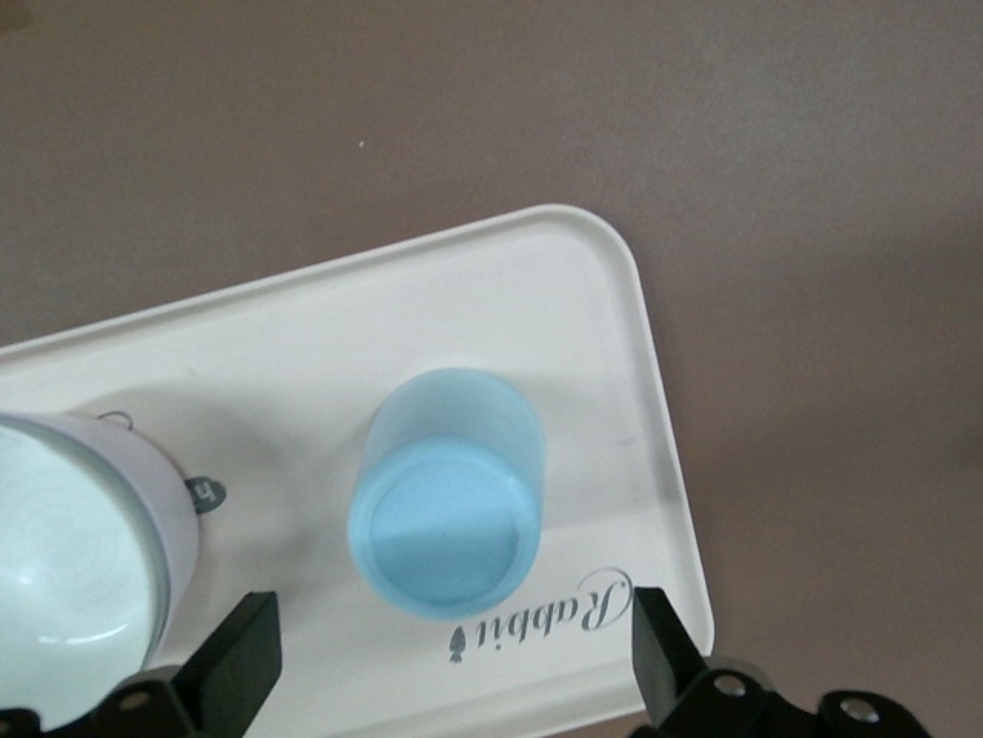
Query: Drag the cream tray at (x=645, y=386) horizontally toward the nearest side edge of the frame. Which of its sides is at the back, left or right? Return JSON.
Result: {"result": "left"}
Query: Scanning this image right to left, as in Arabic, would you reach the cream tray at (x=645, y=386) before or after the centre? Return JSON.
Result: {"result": "before"}
